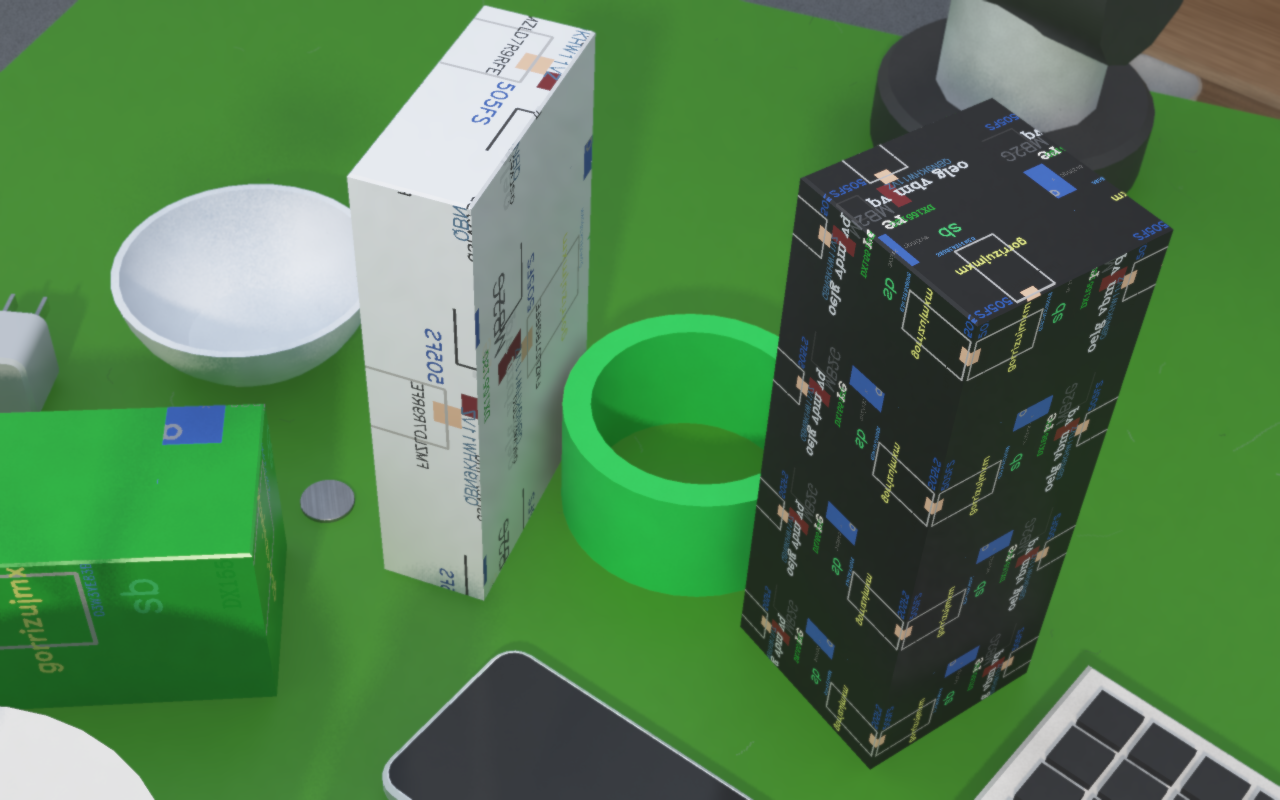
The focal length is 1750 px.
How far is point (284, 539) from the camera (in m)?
0.62
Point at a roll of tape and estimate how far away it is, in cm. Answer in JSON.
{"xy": [652, 392], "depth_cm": 66.2}
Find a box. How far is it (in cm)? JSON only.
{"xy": [937, 416], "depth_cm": 45.9}
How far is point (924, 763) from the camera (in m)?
0.57
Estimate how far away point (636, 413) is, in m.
0.67
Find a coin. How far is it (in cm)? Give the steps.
Pixel: (327, 501)
Opposite edges: (300, 501), (354, 501)
Size in pixels = 354 - 300 = 54 px
Physical size ≈ 2.0 cm
Distance from the camera = focal length * physical size / size in pixels = 1750 * 2.0 / 54 = 64.8 cm
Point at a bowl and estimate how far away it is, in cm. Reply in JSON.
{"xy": [241, 283], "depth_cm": 71.5}
